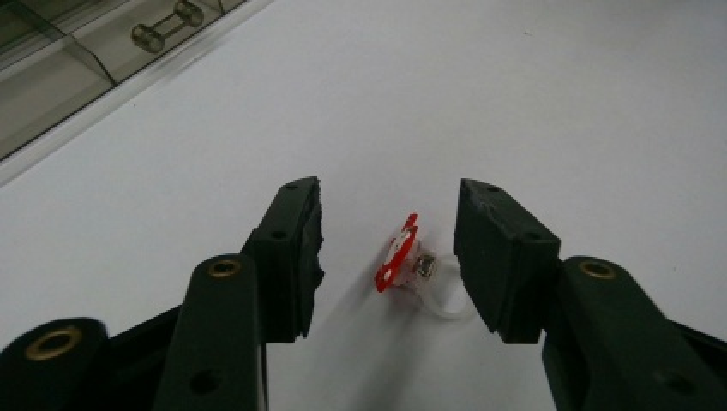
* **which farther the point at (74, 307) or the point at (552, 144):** the point at (552, 144)
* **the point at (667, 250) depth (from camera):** 131 mm
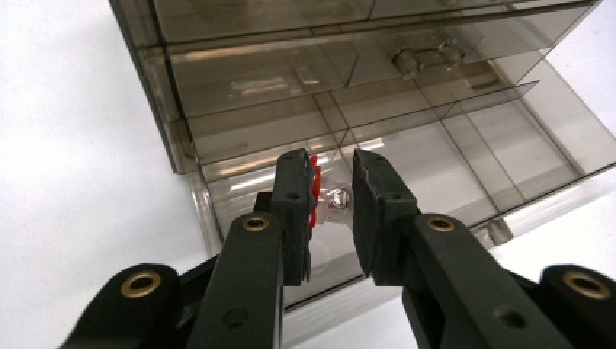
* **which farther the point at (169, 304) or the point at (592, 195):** the point at (592, 195)
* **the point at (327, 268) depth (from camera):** 139 mm
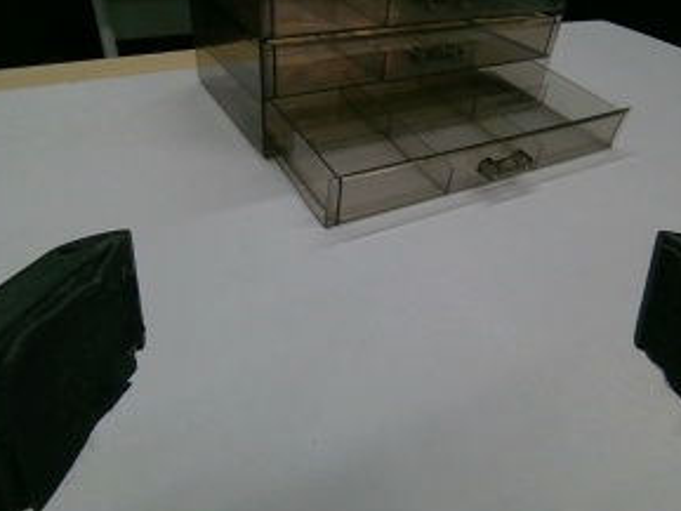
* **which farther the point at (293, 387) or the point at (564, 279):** the point at (564, 279)
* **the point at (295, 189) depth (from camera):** 286 mm
